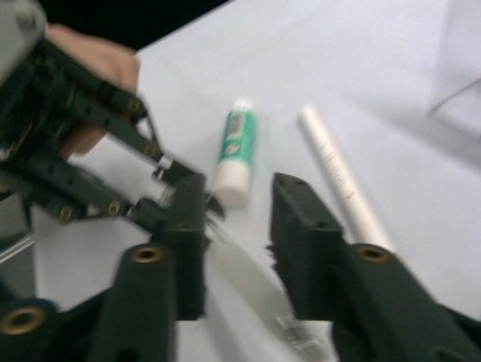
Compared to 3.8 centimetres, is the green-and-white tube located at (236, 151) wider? No
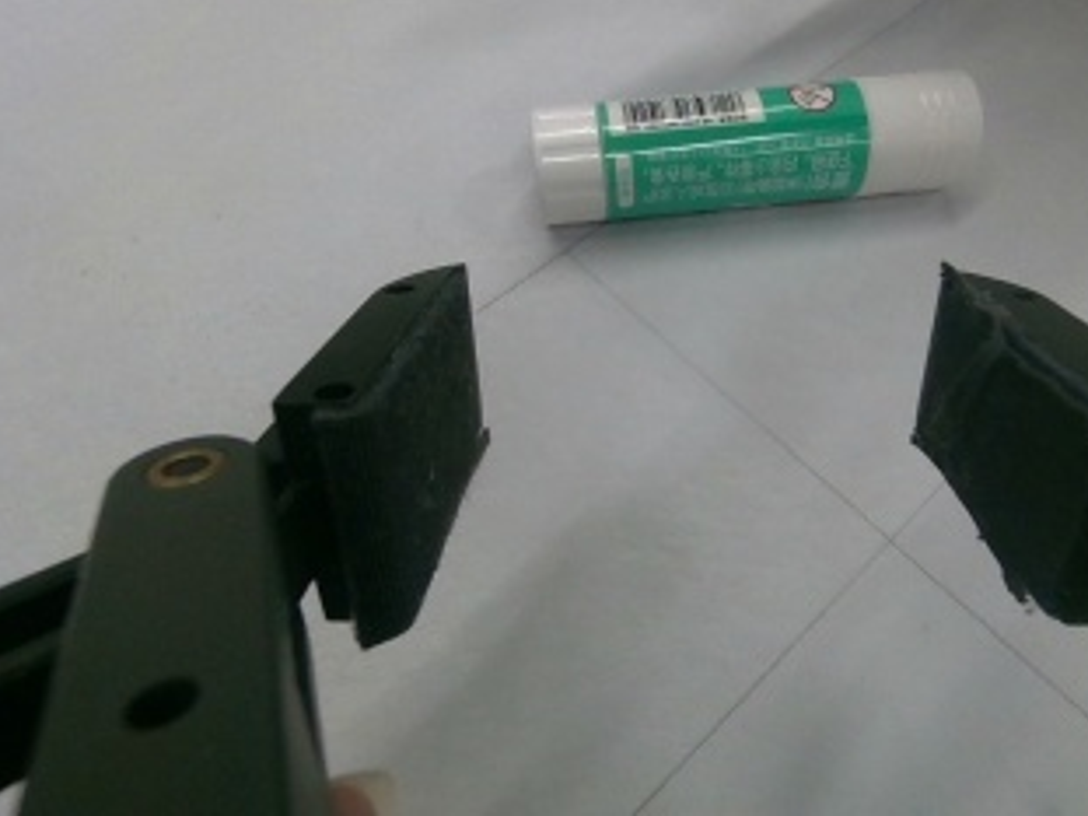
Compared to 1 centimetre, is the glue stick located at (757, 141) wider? Yes
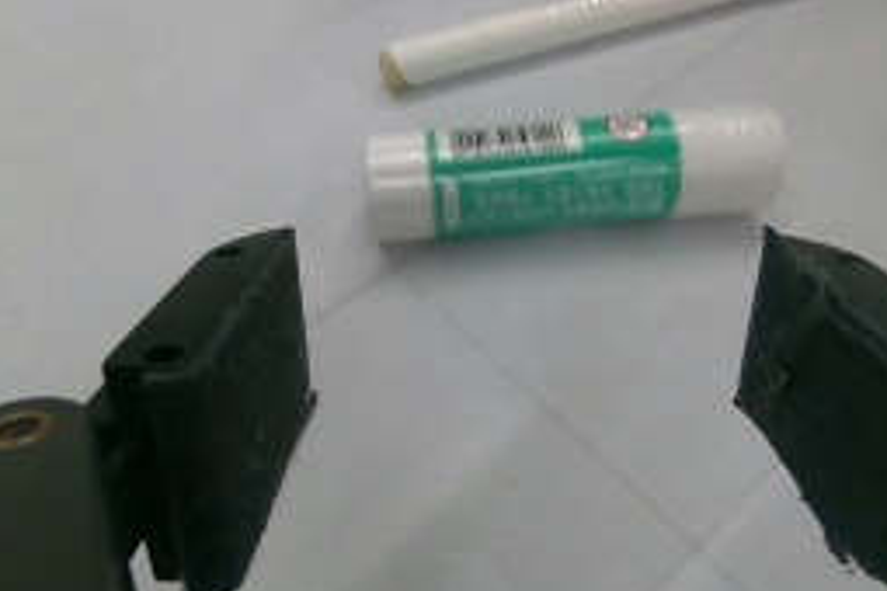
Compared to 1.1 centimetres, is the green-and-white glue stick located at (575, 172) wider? Yes
